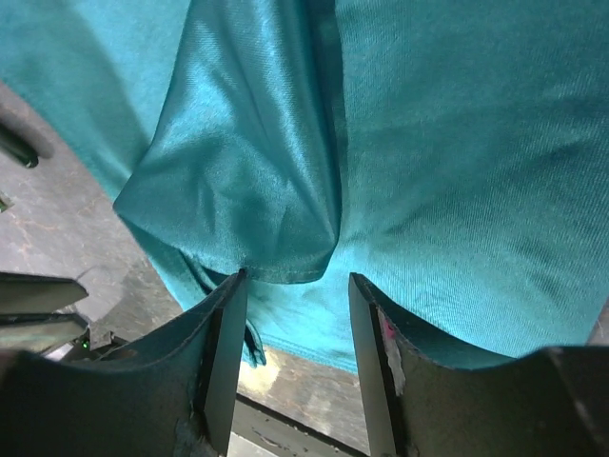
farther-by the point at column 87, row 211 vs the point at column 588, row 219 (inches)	6.2
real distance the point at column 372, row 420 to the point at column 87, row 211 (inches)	9.7
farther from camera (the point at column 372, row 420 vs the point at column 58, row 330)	point at column 58, row 330
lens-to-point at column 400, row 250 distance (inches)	5.8
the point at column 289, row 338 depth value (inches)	9.0
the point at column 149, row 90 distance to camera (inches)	6.1
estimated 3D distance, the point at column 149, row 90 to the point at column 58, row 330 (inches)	4.7
